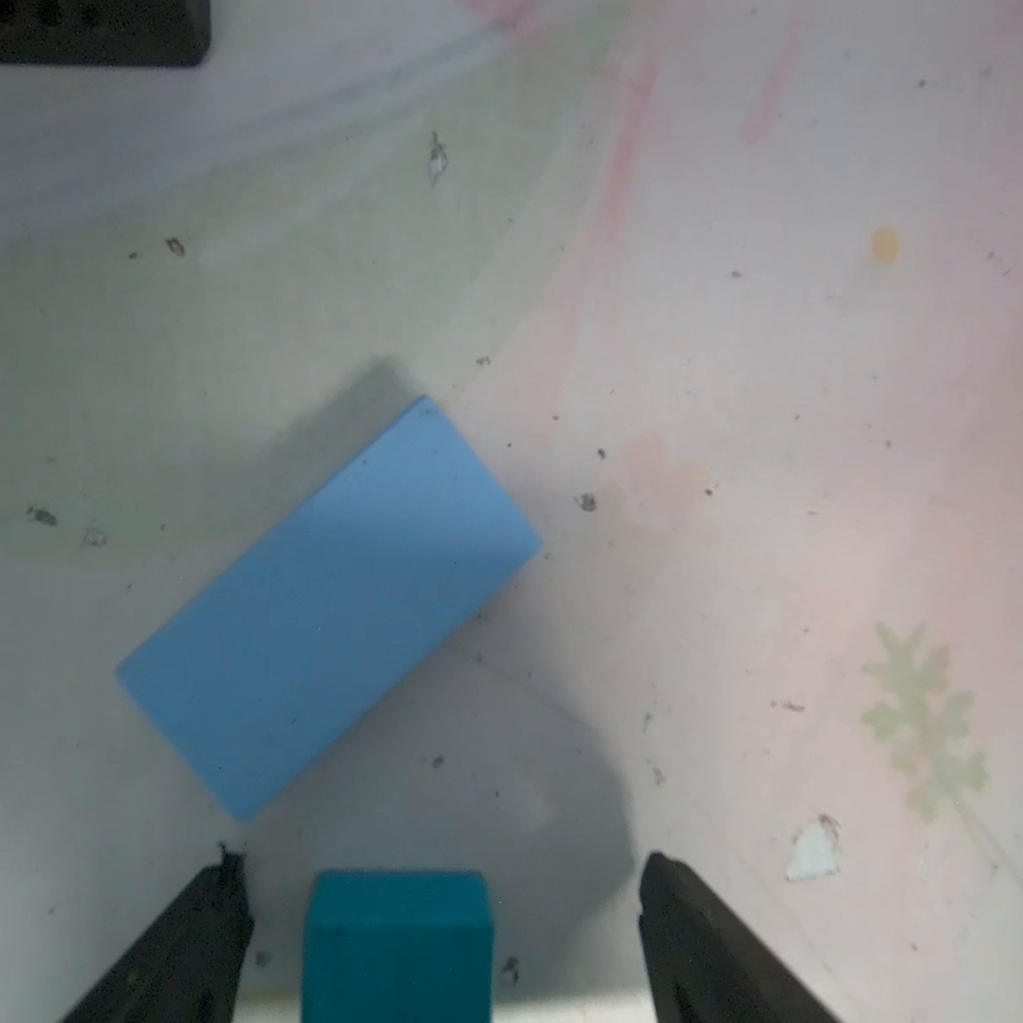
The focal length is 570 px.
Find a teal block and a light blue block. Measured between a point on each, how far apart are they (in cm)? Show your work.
Teal block: pixel (401, 932), depth ≈ 8.2 cm
Light blue block: pixel (384, 563), depth ≈ 8.6 cm
Gap in the image plane ≈ 4.9 cm
Depth gap = 8.6 - 8.2 = 0.4 cm
Distance = sqrt(gap in the image plane^2 + depth gap^2) = sqrt(4.9^2 + 0.4^2) = 4.9 cm
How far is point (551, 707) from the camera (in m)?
0.098
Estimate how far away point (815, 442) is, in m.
0.101
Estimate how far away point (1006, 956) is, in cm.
10.4
